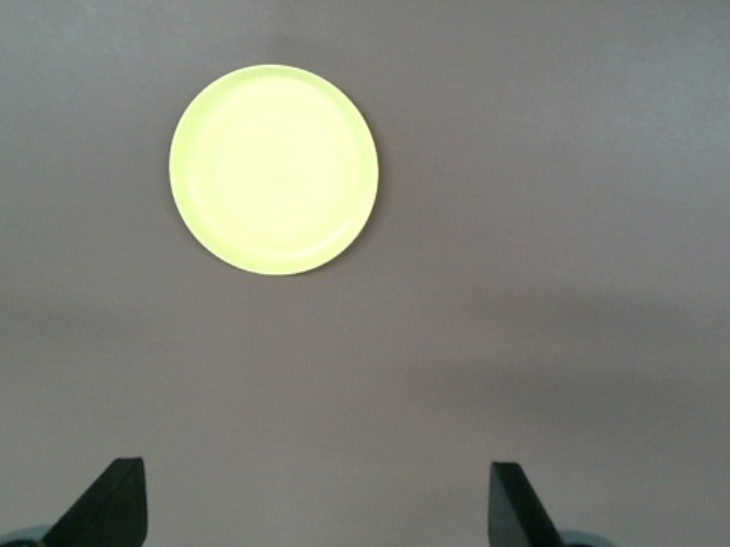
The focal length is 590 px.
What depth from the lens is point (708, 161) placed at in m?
0.528

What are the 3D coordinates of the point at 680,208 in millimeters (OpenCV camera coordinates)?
(292, -60, 537)

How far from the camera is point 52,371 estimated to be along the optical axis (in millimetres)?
576

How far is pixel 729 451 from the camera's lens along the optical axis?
0.580 m

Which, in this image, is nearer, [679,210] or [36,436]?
[679,210]

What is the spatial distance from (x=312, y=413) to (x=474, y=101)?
0.334m

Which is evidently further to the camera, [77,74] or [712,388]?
[712,388]

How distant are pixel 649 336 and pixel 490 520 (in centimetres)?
48.0

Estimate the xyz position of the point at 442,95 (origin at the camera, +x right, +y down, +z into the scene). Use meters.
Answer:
(0.069, -0.159, 0.517)

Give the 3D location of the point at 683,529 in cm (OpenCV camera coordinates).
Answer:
(32.8, 26.4, 59.9)

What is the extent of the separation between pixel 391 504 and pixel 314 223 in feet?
0.976

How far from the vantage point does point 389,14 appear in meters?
0.503

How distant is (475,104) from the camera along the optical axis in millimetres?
519

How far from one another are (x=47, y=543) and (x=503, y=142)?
48.3 centimetres

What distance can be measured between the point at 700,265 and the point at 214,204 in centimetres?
45.8

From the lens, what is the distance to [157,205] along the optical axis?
540 millimetres

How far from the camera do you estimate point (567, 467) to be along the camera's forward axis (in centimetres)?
58.7

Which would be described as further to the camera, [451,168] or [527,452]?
[527,452]

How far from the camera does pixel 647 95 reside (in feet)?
1.692

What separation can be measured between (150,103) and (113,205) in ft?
0.331

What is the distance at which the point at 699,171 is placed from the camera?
0.530m
